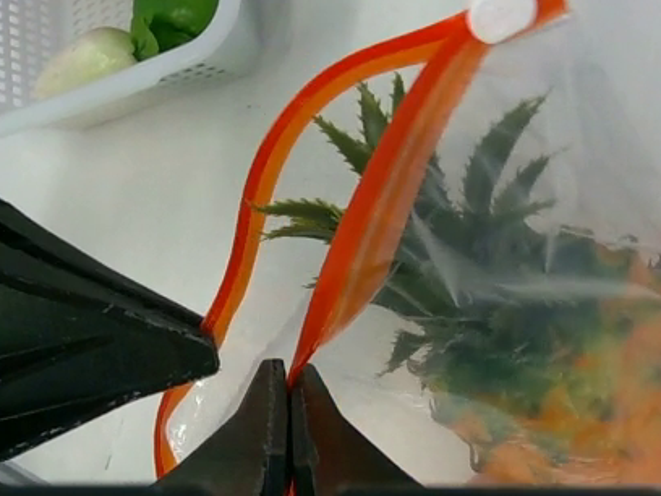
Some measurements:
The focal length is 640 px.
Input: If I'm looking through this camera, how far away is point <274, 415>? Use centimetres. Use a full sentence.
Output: In camera coordinates, point <274, 415> has a depth of 10.7 cm.
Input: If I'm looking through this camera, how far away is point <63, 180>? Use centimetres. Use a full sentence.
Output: In camera coordinates, point <63, 180> has a depth of 54.5 cm.
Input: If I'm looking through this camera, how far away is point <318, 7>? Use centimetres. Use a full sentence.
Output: In camera coordinates, point <318, 7> has a depth of 47.3 cm.
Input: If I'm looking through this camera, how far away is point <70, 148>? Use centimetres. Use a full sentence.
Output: In camera coordinates, point <70, 148> has a depth of 54.6 cm.
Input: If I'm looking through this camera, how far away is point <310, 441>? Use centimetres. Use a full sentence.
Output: In camera coordinates, point <310, 441> has a depth of 9.5 cm.
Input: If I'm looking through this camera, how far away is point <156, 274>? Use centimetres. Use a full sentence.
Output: In camera coordinates, point <156, 274> has a depth of 49.2 cm.
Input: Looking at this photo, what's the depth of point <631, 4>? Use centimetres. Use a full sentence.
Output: The camera sees point <631, 4> at a depth of 39.2 cm.
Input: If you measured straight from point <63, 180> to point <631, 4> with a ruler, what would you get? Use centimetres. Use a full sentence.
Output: Point <631, 4> lies at a distance from point <63, 180> of about 44.4 cm.
